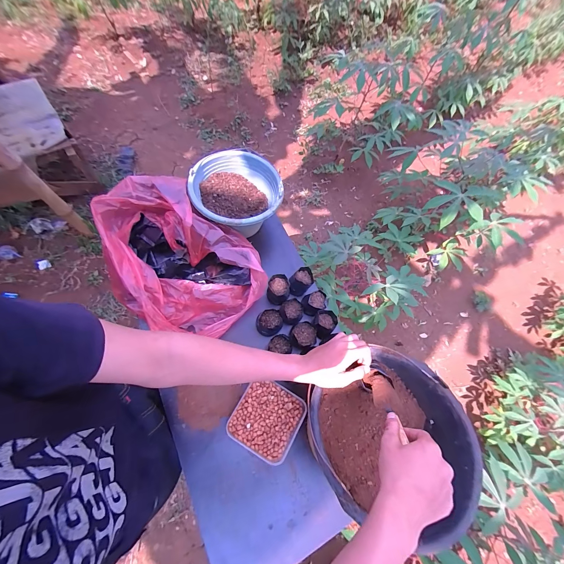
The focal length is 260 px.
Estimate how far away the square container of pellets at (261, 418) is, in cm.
63.1
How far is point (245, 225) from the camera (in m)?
0.71
